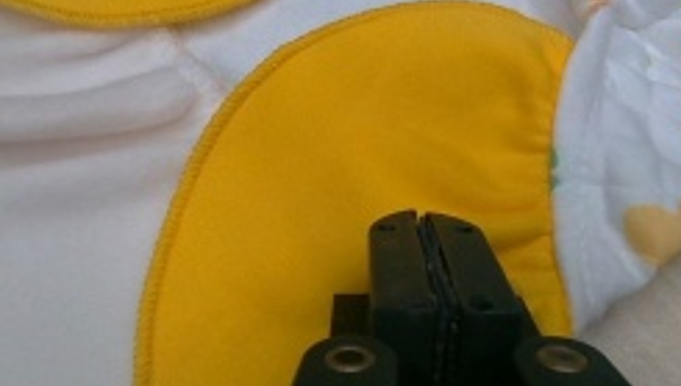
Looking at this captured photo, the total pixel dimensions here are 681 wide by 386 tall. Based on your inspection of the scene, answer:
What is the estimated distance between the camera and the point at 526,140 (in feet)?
0.347

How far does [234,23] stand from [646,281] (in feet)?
0.350

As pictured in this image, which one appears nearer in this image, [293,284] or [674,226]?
[293,284]

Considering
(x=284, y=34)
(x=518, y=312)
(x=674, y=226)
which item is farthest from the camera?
(x=284, y=34)

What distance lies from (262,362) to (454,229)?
0.115ft

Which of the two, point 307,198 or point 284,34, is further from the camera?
point 284,34

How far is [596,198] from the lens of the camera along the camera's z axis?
113 mm

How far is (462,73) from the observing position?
0.371 feet

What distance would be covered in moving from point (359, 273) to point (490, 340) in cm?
2.9

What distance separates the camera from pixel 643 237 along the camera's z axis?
11.6 centimetres

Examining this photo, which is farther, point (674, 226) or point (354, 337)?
point (674, 226)

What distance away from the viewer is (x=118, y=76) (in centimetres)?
13.9

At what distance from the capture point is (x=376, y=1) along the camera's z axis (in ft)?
0.486

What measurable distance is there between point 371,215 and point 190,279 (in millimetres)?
30

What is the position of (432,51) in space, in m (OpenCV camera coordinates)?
(0.017, -0.027, 0.114)

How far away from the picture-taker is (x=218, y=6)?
14.5 centimetres

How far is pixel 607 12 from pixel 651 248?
0.056m

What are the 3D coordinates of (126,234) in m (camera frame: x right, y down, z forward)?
(-0.037, 0.007, 0.107)

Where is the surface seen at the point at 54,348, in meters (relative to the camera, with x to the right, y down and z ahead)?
(-0.054, 0.029, 0.114)

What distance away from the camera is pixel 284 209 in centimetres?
9.8

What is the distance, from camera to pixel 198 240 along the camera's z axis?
3.80 inches

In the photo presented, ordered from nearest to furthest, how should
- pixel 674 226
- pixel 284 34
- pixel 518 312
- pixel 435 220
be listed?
1. pixel 518 312
2. pixel 435 220
3. pixel 674 226
4. pixel 284 34

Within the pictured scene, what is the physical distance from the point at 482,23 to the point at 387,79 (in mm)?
26
